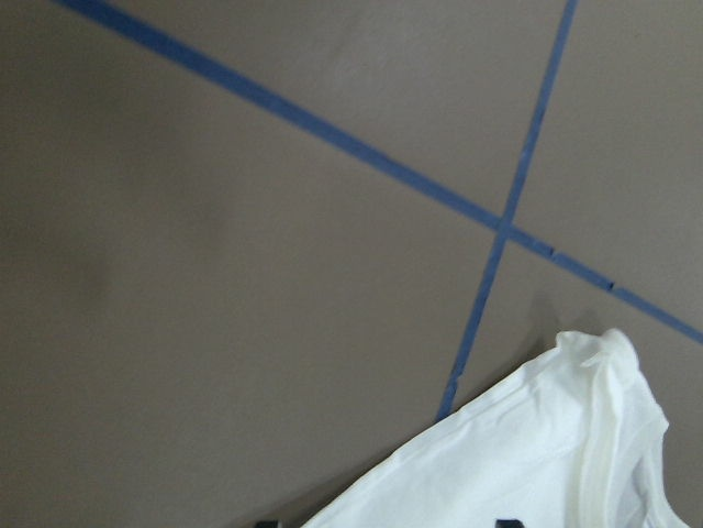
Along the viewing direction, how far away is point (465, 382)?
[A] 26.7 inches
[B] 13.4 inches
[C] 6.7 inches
B

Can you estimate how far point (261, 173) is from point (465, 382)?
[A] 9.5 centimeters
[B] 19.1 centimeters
B

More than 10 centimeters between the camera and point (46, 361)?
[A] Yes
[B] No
A

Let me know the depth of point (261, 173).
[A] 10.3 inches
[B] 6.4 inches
A

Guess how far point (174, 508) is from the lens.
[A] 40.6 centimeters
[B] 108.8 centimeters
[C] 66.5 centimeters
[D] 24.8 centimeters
D

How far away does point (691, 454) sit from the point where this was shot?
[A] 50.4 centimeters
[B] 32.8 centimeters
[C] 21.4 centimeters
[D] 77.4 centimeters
A

